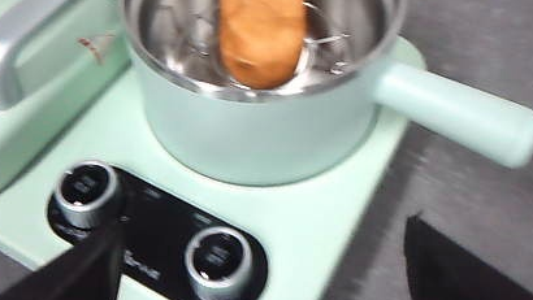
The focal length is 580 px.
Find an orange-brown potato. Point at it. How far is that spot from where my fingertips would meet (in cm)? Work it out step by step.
Where the fingertips would meet: pixel (265, 238), depth ≈ 12.3 cm
Orange-brown potato: pixel (260, 16), depth ≈ 31.6 cm
Ahead = object depth - fingertip depth = 31.6 - 12.3 = 19.3 cm
Right of the fingertips ≈ -0.1 cm
Down from the fingertips ≈ -7.4 cm
Straight-line distance = √(ahead² + right² + down²) = √(19.3² + (-0.1)² + (-7.4)²) = 20.7 cm
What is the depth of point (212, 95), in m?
0.285
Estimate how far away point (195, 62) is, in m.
0.365
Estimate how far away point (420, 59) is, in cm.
39.7
